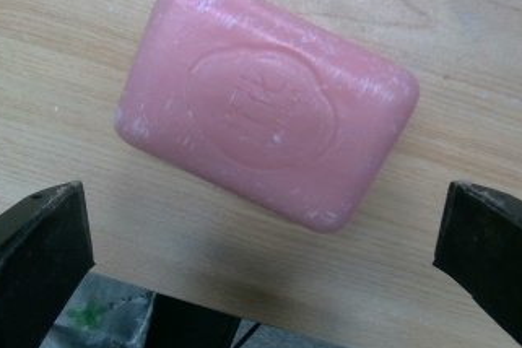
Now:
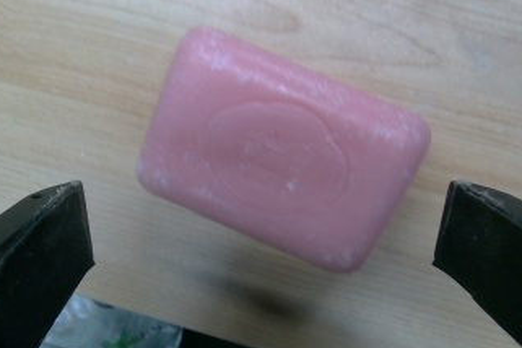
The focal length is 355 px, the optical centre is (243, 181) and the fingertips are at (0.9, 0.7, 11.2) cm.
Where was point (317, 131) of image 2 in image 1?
[306, 81]
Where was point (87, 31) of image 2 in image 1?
out of view
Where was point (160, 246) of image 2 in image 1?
[137, 207]
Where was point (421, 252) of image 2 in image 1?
[403, 218]
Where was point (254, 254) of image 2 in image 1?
[235, 212]
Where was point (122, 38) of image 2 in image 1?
out of view
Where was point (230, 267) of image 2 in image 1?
[209, 228]
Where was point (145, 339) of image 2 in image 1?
[114, 309]
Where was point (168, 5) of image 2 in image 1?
out of view
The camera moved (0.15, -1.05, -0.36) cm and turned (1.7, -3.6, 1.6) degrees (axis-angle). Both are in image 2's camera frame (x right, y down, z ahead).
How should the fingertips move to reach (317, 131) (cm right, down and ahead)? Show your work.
In image 1: (306, 81)
Lens distortion: small
Without the rotation = (306, 81) rotated by (-1.7, 3.6, -1.6) degrees = (326, 89)
Disparity in y = 89 - 131 = -42 px
Pixels from centre = 89 - 181 = -92 px
Depth = (focal length * move down - pixels from centre * move ahead) / disparity = (355 * (-1.05) - (-92) * (-0.36)) / (-42) = (-372.75 - 33.12) / (-42) = -405.87 / (-42) = 9.7 cm
Right of the camera = (x - centre x) * depth / focal length = (317 - 243) * 9.7 / 355 = 2.0 cm
Down from the camera = (y - centre y) * depth / focal length = (131 - 181) * 9.7 / 355 = -1.4 cm
Offset = (right, down, depth) - fingertips = (2.0, -1.4, 9.7) - (0.9, 0.7, 11.2) = (1.1, -2.1, -1.5) cm
Between the fingers? no
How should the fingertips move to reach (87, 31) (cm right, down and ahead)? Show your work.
In image 1: out of view, so can't triangulate
Depth: about 12.9 cm
Right of the camera = (x - centre x) * depth / focal length = (87 - 243) * 12.9 / 355 = -5.7 cm
Down from the camera = (y - centre y) * depth / focal length = (31 - 181) * 12.9 / 355 = -5.5 cm
Offset = (right, down, depth) - fingertips = (-5.7, -5.5, 12.9) - (0.9, 0.7, 11.2) = (-6.6, -6.2, 1.7) cm
Between the fingers? no
